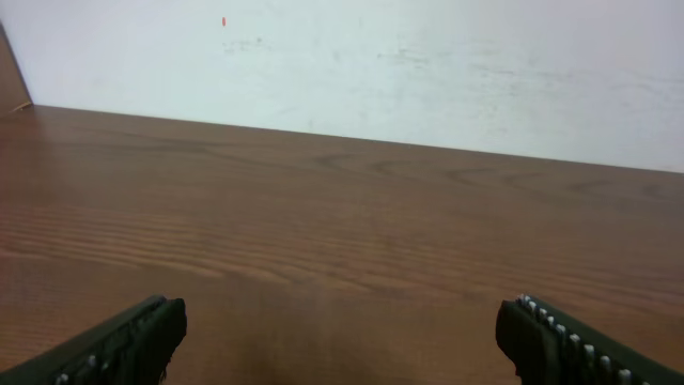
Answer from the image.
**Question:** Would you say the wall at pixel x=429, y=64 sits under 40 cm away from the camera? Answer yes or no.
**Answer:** no

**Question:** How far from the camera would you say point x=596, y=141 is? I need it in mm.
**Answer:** about 601 mm

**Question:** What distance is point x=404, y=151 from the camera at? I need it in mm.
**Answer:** about 582 mm

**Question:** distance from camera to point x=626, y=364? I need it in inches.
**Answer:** about 2.4 in

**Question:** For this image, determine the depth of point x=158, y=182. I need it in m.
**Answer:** about 0.433 m

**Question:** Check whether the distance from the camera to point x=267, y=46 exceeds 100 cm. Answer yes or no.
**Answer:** no

